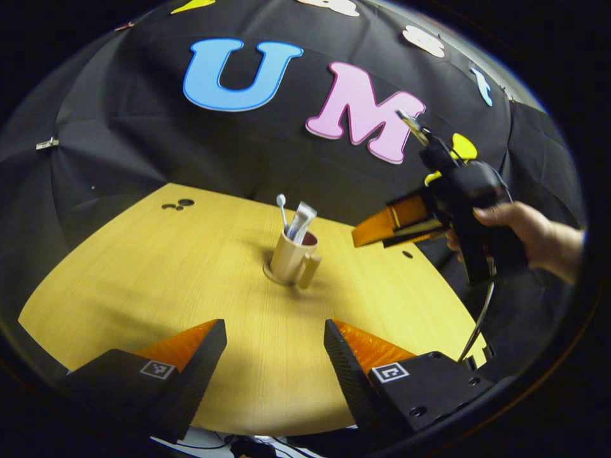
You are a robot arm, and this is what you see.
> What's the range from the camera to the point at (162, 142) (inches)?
18.9 inches
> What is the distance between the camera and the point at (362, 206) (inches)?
29.0 inches
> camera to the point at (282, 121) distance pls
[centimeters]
51.7 centimeters
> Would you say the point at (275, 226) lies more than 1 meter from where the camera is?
no
